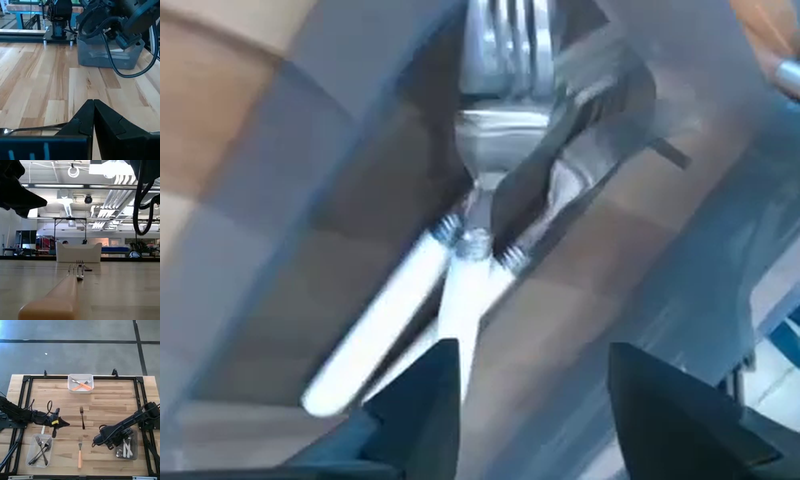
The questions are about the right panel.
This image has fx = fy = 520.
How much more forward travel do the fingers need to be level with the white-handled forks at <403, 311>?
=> around 71 millimeters
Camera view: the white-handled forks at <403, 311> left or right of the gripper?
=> left
